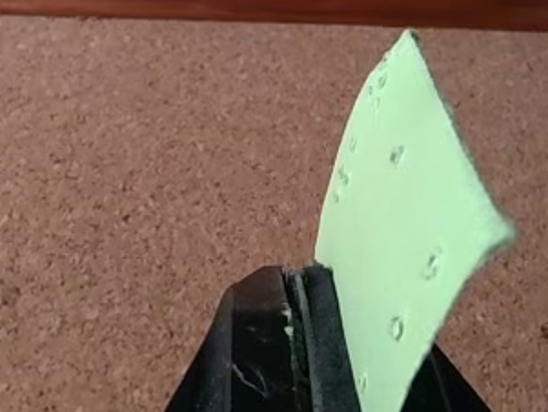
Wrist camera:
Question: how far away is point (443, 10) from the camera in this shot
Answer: Estimated at 24.7 centimeters.

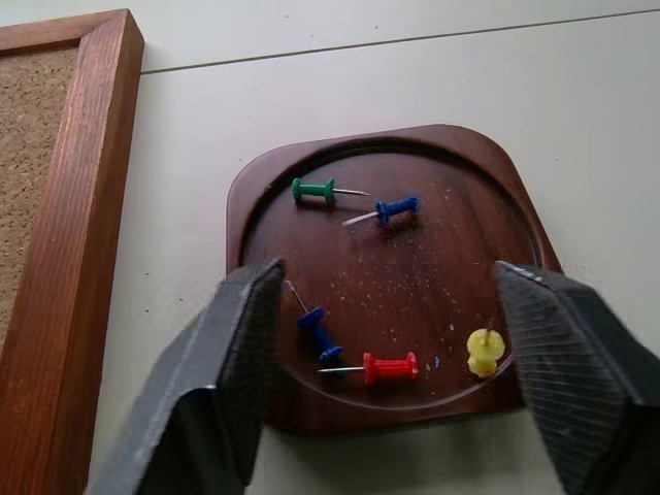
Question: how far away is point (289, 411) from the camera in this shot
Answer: Estimated at 10.7 centimeters.

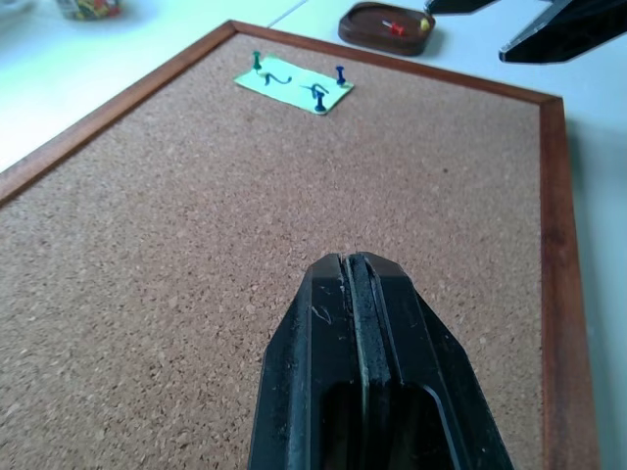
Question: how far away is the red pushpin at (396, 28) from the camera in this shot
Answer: Estimated at 35.4 centimeters.

